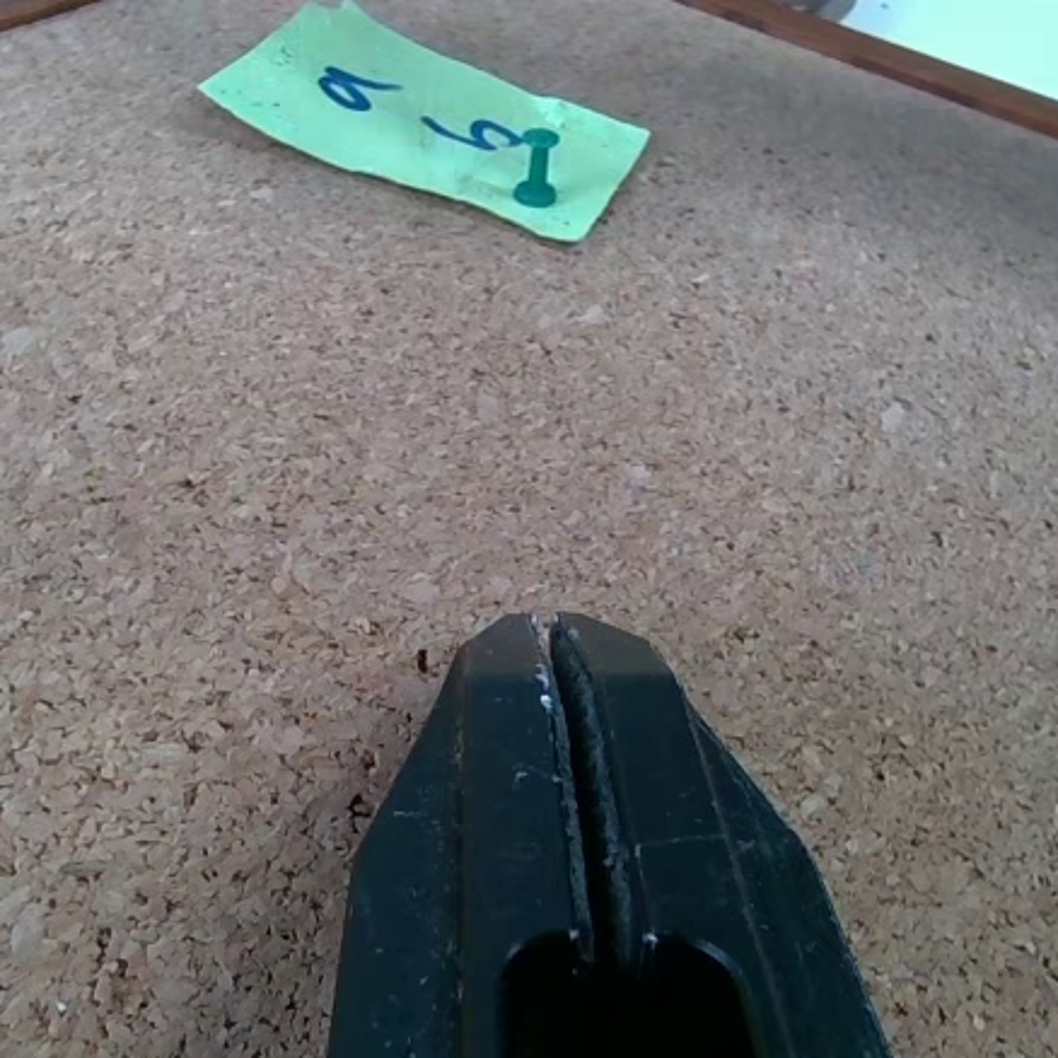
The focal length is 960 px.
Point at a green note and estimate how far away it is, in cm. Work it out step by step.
Pixel: (339, 88)
Edges: (258, 46), (610, 200)
Size in the image = √((610 - 258)² + (200 - 46)²) = 384 px
True size ≈ 7.8 cm
Depth = focal length · true size / size in the image = 960 · 7.8 / 384 = 19.5 cm
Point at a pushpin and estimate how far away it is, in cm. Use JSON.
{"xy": [532, 192], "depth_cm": 17.6}
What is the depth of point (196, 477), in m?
0.123
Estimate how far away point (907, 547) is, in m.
0.134
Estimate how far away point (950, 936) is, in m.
0.099
